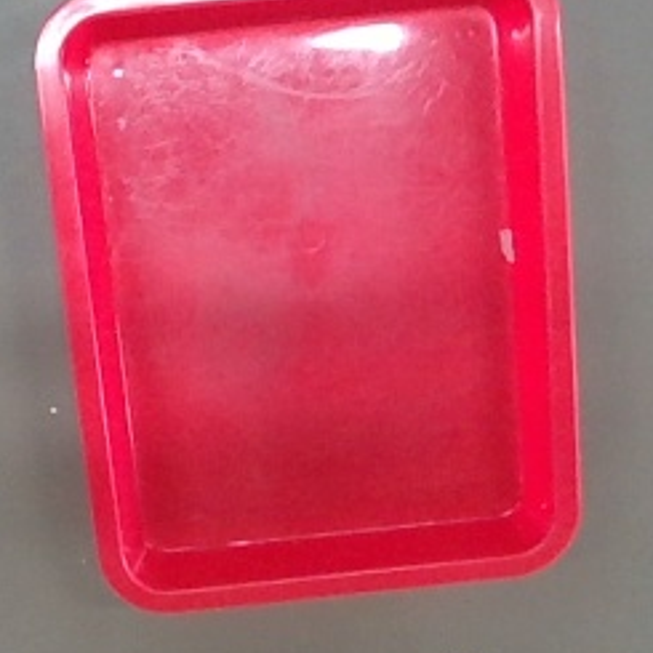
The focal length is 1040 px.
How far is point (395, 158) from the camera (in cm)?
55.7
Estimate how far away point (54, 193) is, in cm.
52.8
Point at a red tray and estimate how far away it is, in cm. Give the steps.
Pixel: (313, 281)
Opposite edges: (65, 309), (571, 255)
Apparent size = √((571 - 65)² + (309 - 255)²) = 509 px
True size ≈ 26.8 cm
Distance = focal length × true size / apparent size = 1040 × 26.8 / 509 = 54.8 cm
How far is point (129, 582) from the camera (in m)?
0.56
